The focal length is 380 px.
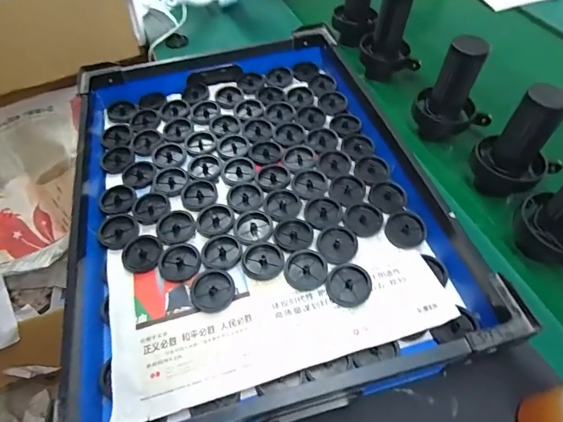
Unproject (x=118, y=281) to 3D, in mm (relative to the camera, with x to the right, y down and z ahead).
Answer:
(-207, 89, 488)

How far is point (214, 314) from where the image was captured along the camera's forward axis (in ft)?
1.498

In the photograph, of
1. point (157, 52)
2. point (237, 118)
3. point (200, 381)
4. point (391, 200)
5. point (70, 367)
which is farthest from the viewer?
point (157, 52)

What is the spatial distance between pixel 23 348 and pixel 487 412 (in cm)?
98.9

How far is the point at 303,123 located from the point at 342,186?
0.511 feet

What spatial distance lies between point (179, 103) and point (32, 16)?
54.1 centimetres

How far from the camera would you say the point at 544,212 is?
48.1 cm

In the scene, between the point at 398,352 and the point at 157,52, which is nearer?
the point at 398,352

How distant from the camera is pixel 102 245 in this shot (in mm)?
528

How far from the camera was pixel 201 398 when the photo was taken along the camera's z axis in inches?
15.88

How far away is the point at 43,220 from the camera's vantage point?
1.027 meters

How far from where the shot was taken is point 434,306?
1.455 feet

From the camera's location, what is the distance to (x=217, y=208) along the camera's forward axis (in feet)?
1.802

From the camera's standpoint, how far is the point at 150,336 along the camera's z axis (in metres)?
0.445

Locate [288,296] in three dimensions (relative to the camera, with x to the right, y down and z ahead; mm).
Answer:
(9, 103, 464)

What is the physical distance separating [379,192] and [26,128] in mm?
925

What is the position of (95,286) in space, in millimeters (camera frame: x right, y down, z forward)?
(-233, 95, 482)

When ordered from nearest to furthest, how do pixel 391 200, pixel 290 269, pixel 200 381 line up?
pixel 200 381, pixel 290 269, pixel 391 200

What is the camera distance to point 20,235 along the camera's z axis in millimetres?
958

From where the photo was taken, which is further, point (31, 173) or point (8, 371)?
point (31, 173)

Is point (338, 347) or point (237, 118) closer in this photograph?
point (338, 347)

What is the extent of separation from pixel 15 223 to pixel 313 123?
2.692 feet

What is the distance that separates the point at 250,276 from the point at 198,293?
0.066 m
